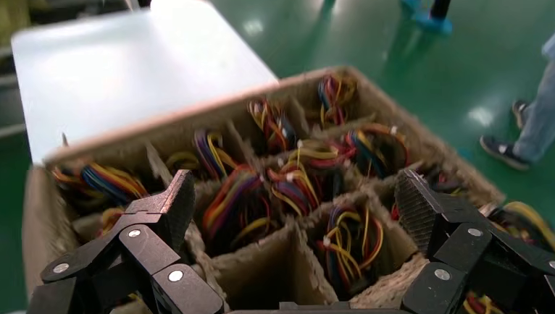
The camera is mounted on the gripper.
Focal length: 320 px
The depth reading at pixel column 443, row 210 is 11.3 cm.
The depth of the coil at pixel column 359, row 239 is 31.8 cm.
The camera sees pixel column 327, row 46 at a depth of 202.1 cm.
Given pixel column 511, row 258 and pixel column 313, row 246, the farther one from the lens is pixel column 313, row 246.
